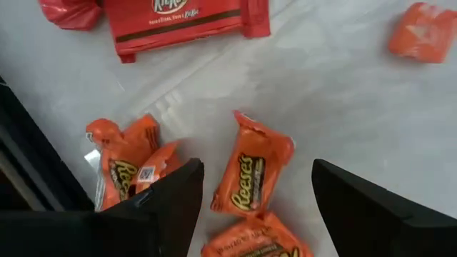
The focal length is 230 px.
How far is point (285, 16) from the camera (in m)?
0.116
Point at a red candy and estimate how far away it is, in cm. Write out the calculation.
Pixel: (178, 17)
Edges: (111, 31), (269, 31)
Apparent size = 269 − 111 = 158 px
True size ≈ 8.4 cm
Distance = focal length × true size / apparent size = 230 × 8.4 / 158 = 12.2 cm
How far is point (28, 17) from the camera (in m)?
0.138
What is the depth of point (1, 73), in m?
0.151
